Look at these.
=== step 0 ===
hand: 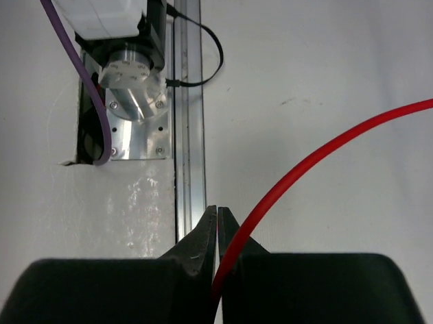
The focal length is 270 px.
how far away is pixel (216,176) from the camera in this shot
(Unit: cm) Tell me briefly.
Close to 36.1 cm.

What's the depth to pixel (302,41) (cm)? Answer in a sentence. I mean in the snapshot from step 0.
Pixel (302,41) sits about 39.9 cm away.

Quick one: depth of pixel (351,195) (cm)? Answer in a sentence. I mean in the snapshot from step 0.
Its depth is about 36.9 cm.

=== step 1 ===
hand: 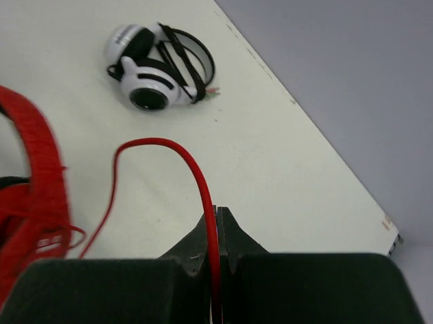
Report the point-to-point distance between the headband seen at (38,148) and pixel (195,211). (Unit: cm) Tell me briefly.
33.7 cm or so.

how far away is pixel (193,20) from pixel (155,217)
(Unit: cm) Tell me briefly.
About 43.0 cm, straight-line.

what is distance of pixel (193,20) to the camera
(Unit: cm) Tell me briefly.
Somewhere near 59.2 cm.

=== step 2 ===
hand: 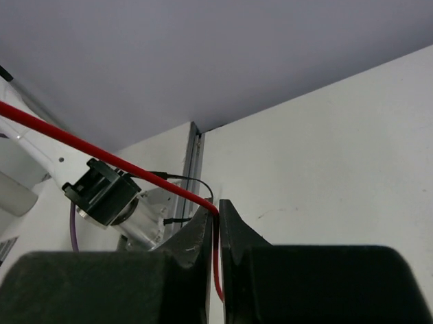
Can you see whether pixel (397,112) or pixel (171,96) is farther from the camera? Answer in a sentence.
Pixel (171,96) is the more distant one.

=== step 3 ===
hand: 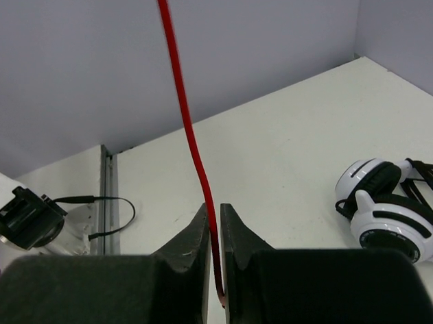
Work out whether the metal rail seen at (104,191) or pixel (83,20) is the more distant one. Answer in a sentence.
It's the metal rail seen at (104,191).

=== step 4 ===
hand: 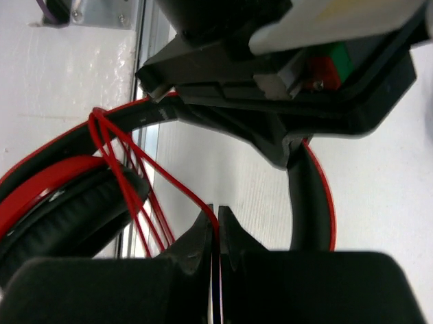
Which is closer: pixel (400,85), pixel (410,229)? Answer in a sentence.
Pixel (400,85) is closest.

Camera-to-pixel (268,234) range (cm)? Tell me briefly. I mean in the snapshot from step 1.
Roughly 55.5 cm from the viewpoint.

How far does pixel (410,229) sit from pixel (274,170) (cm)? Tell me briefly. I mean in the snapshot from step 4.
Around 19.7 cm.

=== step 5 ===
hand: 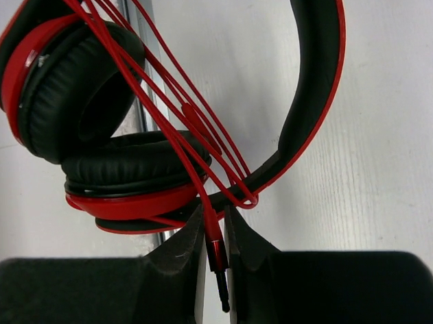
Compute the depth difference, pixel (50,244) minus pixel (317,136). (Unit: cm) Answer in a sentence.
I'd say 8.0 cm.

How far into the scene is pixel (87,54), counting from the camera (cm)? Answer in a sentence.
It's 13.9 cm away.

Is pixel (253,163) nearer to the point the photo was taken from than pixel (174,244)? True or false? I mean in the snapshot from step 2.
false

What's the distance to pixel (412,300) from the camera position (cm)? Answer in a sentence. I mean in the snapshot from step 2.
The depth is 3.0 cm.

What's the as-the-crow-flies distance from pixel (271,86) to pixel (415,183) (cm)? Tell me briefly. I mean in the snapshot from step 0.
Looks like 24.8 cm.

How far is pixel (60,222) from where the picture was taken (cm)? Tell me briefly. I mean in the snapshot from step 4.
Depth: 13.5 cm.

